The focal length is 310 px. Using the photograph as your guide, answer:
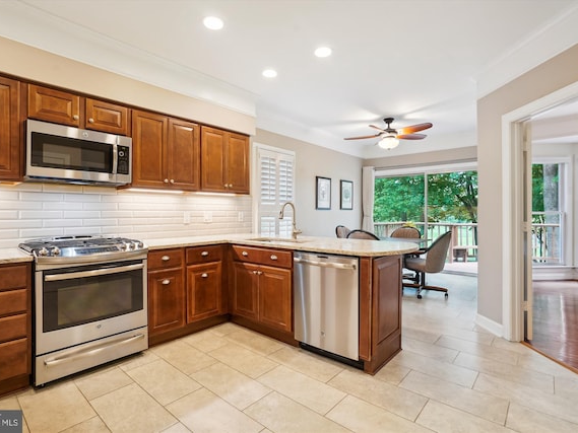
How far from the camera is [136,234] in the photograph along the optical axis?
311cm

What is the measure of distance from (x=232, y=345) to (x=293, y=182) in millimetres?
3001

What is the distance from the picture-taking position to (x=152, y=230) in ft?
10.6

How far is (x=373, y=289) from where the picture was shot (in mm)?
2287

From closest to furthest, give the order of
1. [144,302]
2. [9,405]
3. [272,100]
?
[9,405] < [144,302] < [272,100]

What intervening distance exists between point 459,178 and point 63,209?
666 cm

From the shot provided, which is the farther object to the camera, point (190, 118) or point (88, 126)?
point (190, 118)

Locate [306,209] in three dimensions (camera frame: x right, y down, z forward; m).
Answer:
(0.29, -0.12, 5.47)

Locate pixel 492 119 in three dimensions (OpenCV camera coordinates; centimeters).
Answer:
(205, -99, 322)

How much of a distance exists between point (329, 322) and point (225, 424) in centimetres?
107

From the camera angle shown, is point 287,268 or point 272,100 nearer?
point 287,268

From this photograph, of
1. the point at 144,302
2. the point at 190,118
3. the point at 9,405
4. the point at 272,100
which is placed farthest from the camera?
the point at 272,100

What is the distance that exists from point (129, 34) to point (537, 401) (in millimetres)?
3990

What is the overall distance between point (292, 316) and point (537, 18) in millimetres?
3054

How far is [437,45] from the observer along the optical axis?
2.81 metres

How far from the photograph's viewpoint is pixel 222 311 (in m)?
3.23

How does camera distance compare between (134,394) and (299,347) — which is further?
(299,347)

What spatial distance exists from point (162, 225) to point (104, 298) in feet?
3.79

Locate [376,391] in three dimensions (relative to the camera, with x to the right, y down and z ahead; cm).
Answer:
(57, 116, 206)

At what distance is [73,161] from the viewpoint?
243 cm

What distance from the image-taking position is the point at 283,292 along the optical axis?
9.07ft

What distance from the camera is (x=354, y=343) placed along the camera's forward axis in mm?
2347

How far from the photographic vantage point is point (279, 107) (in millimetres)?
4502
